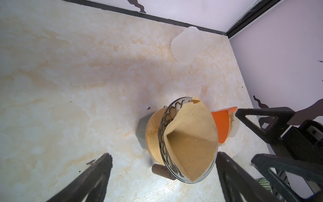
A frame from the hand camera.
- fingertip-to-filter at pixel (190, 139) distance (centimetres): 12.2
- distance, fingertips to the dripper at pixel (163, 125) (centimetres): 5.4
